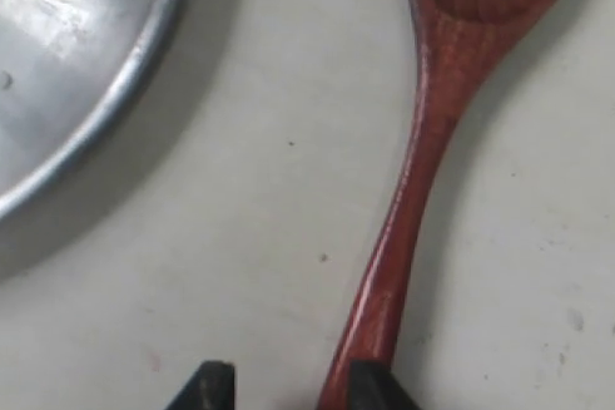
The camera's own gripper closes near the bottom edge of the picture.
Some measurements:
The arm's lateral step to align the jaws with the spoon at (411, 223) is 0.024 meters to the right.
The distance from the fingertips to the plate at (25, 117) is 0.087 meters.
In the gripper's frame, the spoon at (411, 223) sits relative to its pointing line, up or down, at 0.032 meters up.
To be level with the spoon at (411, 223), the gripper must still advance 0.016 meters.
